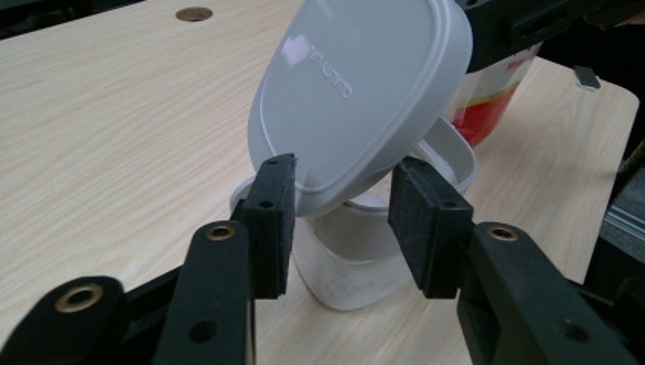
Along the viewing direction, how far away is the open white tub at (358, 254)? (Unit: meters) 0.162m
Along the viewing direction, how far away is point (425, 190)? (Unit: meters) 0.086m
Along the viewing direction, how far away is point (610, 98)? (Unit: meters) 0.382m
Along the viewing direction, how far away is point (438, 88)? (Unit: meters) 0.090m
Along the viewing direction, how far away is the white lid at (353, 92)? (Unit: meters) 0.123m
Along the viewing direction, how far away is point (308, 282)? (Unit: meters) 0.205m
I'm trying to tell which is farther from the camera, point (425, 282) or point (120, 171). point (120, 171)
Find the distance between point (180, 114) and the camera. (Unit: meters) 0.312m
